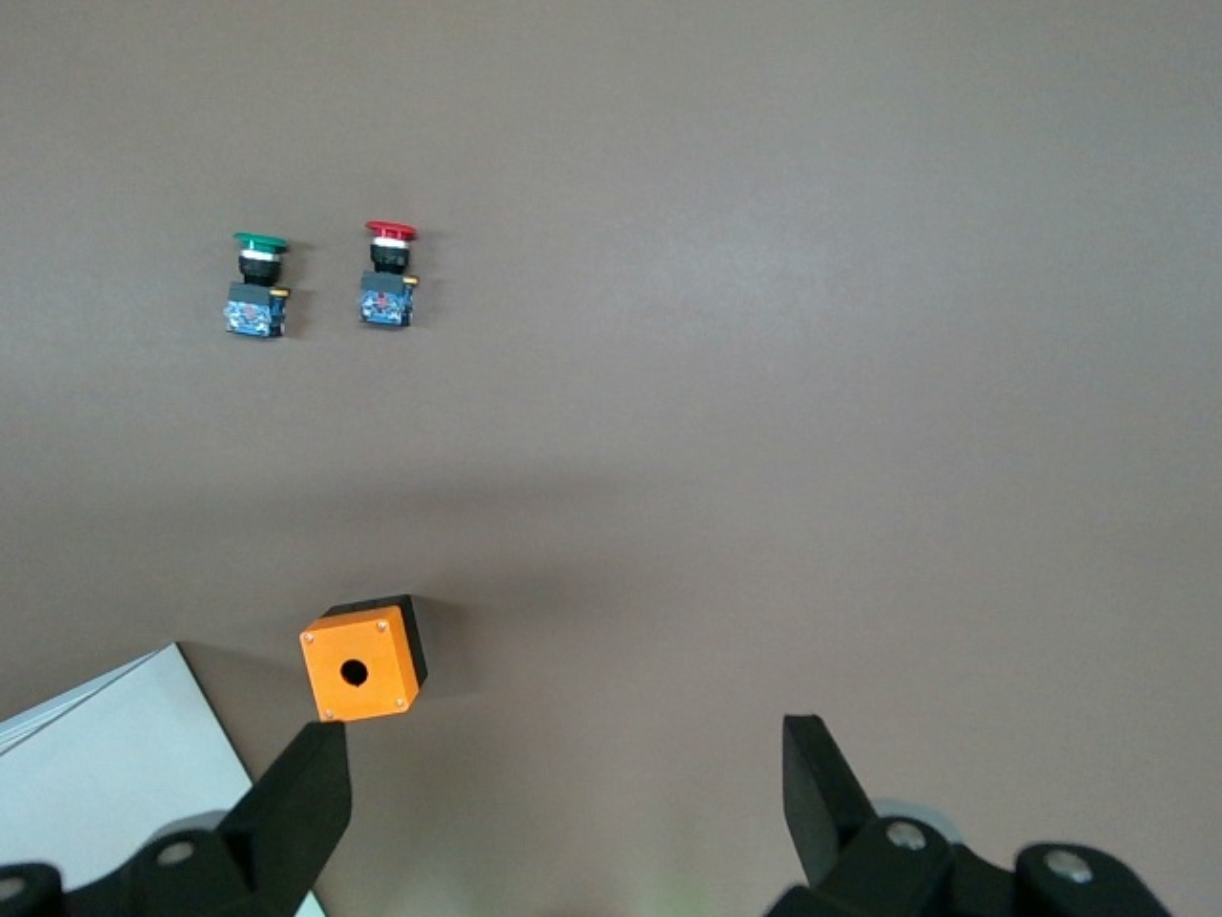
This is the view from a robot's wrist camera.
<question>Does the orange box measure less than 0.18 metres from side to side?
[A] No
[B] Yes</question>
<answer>B</answer>
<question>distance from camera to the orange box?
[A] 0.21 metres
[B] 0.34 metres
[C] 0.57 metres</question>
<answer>C</answer>
